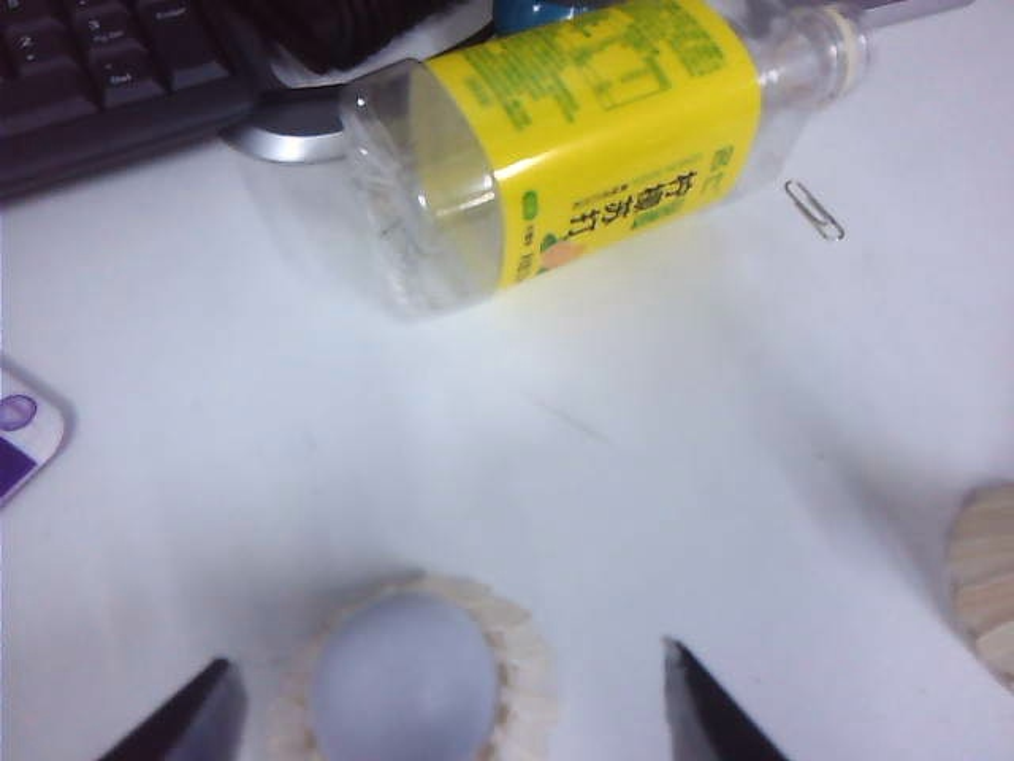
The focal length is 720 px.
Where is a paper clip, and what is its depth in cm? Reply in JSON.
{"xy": [808, 205], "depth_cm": 25.4}
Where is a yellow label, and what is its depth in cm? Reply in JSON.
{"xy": [613, 118], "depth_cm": 18.5}
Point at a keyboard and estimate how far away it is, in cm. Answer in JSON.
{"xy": [106, 80], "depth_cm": 21.0}
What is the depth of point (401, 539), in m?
0.18
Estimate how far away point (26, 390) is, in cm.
19.0
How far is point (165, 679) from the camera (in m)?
0.17
